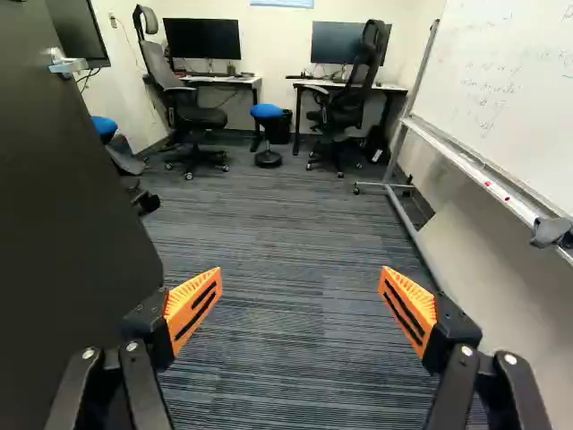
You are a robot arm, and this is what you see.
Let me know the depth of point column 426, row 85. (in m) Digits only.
1.393
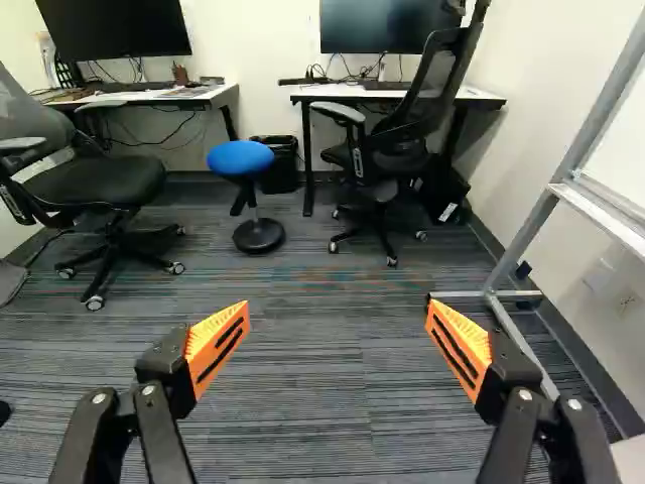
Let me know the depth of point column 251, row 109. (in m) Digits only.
1.866
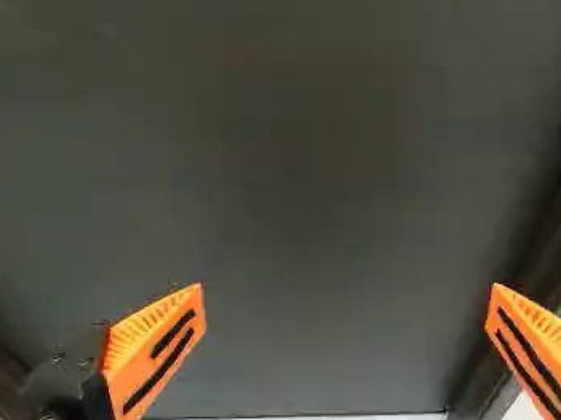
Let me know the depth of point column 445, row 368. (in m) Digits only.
0.747
